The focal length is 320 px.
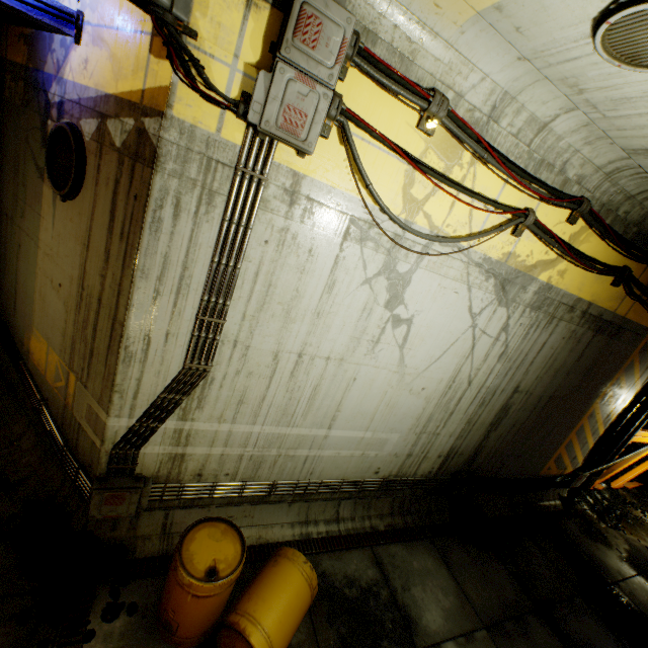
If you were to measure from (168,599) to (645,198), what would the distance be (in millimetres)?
8574

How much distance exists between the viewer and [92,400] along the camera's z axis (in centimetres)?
401

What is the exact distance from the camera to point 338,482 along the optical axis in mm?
5801

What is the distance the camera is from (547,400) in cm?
707

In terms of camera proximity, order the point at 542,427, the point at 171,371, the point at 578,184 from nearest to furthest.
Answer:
the point at 171,371 → the point at 578,184 → the point at 542,427

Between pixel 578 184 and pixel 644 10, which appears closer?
pixel 644 10

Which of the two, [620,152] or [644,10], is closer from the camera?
[644,10]

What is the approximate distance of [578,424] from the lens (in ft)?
26.6

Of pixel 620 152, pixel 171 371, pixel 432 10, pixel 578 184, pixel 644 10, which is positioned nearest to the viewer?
pixel 644 10

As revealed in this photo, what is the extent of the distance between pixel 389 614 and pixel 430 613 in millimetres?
792

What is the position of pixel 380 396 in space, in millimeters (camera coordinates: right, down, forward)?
(909, 1170, 5238)

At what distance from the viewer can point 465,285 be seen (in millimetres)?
4797

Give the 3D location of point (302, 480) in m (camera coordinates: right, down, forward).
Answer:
(-0.37, 2.65, 5.49)

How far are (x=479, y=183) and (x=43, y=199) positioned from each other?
223 inches

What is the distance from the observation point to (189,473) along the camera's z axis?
4617 millimetres

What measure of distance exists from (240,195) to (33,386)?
4.43 metres

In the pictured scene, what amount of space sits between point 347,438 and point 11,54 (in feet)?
23.9

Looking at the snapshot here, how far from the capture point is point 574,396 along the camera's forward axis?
740cm

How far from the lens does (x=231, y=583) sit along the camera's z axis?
3650 mm

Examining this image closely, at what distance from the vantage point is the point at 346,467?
5.75 meters

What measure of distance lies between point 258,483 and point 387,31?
590cm

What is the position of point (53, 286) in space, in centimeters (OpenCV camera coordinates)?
(-361, -51, 432)

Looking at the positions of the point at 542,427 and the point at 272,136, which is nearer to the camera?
the point at 272,136
